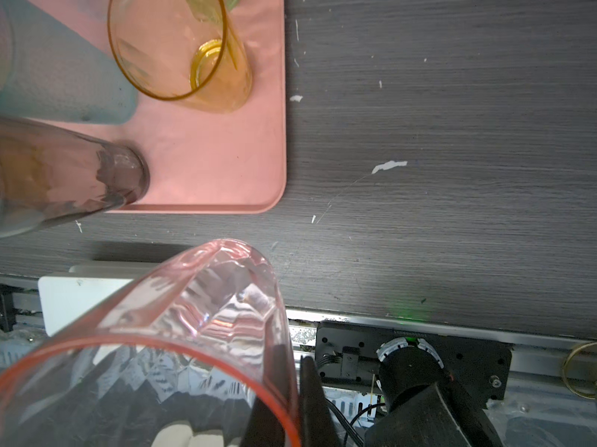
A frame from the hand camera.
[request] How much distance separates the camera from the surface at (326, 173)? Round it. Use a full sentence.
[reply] The distance from the camera to the surface at (326, 173) is 10 inches.
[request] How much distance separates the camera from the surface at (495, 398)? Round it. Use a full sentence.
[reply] The distance from the camera to the surface at (495, 398) is 10 inches.
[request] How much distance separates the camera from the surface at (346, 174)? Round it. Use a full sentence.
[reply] The distance from the camera to the surface at (346, 174) is 10 inches.
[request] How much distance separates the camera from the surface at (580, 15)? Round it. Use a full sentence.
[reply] The distance from the camera to the surface at (580, 15) is 8 inches.
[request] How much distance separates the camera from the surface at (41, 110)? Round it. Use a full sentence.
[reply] The distance from the camera to the surface at (41, 110) is 8 inches.
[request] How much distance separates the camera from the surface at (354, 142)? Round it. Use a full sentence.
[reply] The distance from the camera to the surface at (354, 142) is 10 inches.
